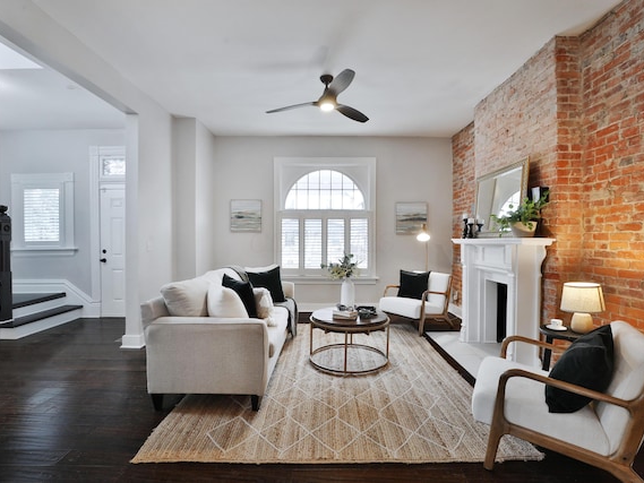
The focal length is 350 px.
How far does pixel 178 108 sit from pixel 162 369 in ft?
11.8

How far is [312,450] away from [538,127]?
3411mm

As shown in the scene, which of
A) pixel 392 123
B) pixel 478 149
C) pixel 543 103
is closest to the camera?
pixel 543 103

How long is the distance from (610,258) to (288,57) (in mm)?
3321

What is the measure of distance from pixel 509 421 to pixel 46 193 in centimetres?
688

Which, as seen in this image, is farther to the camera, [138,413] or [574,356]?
[138,413]

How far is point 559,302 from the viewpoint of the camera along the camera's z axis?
3111 millimetres

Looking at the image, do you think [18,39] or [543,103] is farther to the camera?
[543,103]

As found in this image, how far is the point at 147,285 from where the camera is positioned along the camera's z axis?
4.34m

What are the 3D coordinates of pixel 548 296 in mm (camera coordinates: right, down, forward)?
(2079, 510, 3211)

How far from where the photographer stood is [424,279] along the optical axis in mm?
5050

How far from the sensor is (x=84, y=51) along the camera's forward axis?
3182 millimetres

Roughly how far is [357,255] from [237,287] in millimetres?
3199

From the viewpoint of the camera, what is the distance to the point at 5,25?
7.82ft

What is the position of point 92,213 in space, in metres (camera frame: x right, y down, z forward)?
(-3.69, -0.45, 5.60)

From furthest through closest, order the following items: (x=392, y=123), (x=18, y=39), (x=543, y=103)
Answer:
1. (x=392, y=123)
2. (x=543, y=103)
3. (x=18, y=39)

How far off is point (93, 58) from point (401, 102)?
3437 millimetres

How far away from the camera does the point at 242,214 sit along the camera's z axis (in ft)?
20.1

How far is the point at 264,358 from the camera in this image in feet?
8.56

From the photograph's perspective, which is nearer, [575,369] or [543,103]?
[575,369]

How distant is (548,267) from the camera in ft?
10.5

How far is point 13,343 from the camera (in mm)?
4274

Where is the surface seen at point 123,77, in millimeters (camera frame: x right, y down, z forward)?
(-2174, -1800, 3826)
